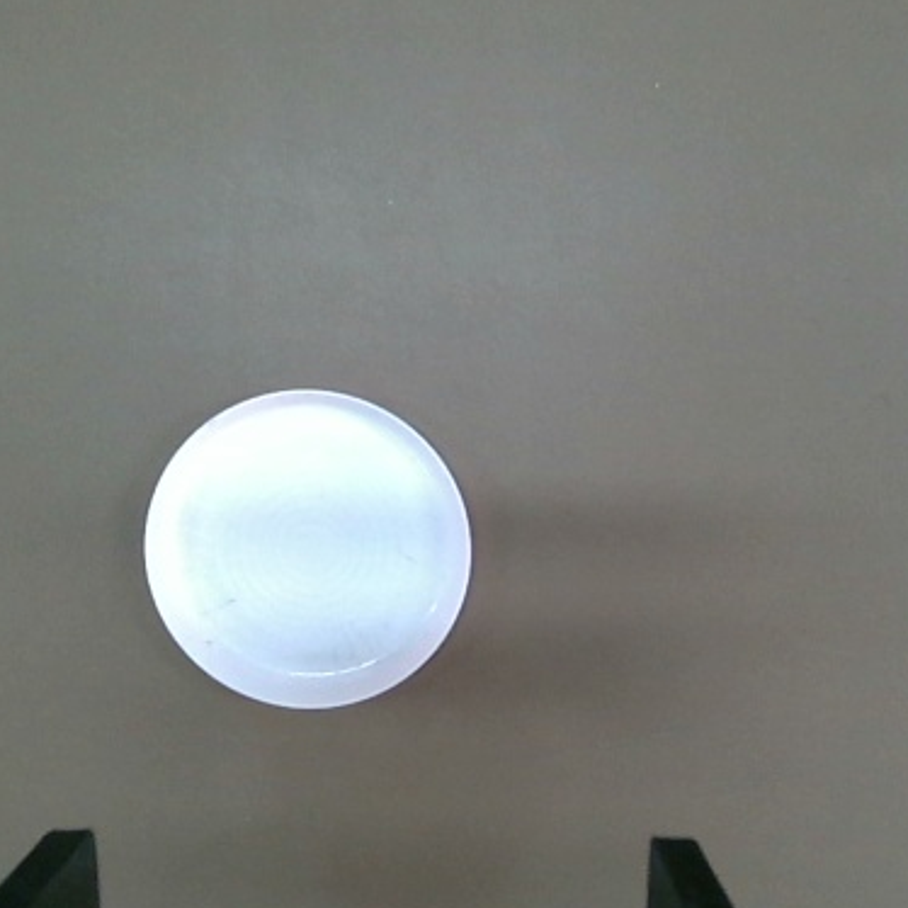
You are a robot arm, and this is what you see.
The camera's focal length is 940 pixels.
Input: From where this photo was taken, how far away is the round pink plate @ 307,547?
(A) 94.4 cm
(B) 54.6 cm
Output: B
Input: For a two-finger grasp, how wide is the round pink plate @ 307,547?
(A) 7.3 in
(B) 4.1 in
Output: A
